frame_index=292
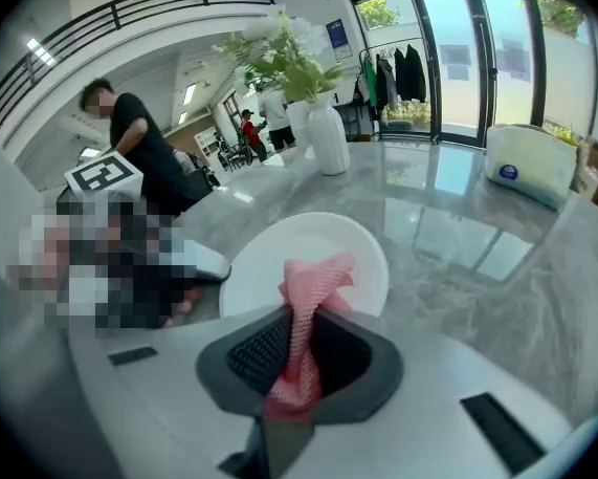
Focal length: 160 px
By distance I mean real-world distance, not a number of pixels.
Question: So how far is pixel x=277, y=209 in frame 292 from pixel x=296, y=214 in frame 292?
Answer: Approx. 42 mm

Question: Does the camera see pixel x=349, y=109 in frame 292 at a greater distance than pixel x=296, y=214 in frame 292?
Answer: Yes

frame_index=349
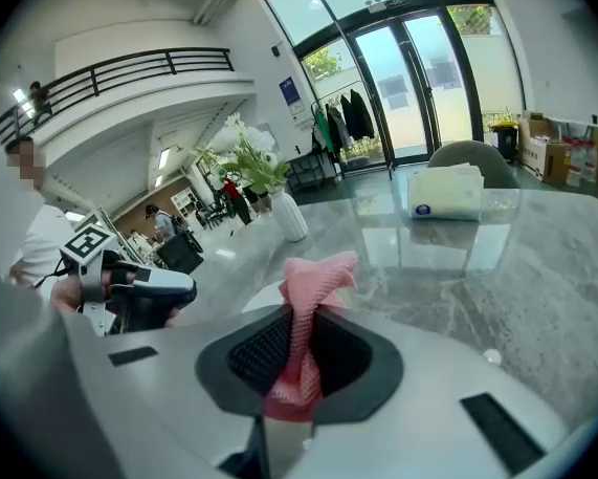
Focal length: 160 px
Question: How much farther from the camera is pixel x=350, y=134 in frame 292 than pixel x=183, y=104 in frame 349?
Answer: 775 mm

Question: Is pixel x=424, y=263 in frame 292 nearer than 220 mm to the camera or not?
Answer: Yes

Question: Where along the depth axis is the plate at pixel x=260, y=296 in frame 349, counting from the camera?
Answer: Approx. 266 mm

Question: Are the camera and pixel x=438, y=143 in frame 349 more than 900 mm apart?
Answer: Yes

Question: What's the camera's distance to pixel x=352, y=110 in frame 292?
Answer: Approx. 2056 mm

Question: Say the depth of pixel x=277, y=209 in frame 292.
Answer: Approx. 249 mm

